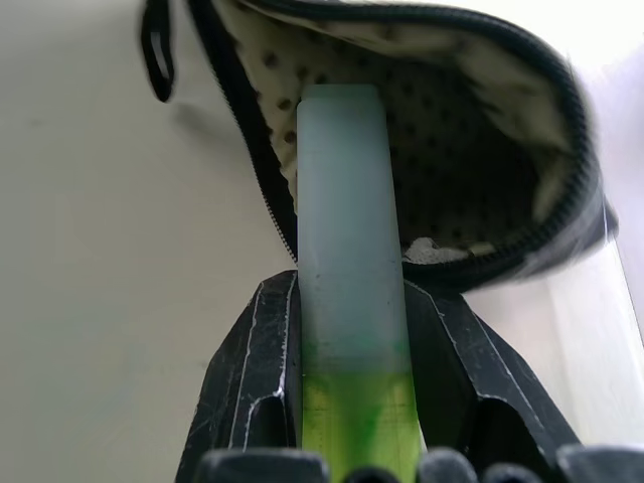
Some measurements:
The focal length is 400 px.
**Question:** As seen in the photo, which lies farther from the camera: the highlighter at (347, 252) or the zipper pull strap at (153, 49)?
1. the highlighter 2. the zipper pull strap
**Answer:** 2

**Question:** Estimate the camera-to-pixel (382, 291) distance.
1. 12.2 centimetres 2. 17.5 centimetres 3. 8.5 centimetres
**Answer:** 3

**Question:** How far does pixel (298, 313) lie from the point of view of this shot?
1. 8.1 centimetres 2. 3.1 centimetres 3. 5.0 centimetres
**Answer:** 1

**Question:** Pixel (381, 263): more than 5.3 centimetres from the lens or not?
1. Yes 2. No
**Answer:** 1

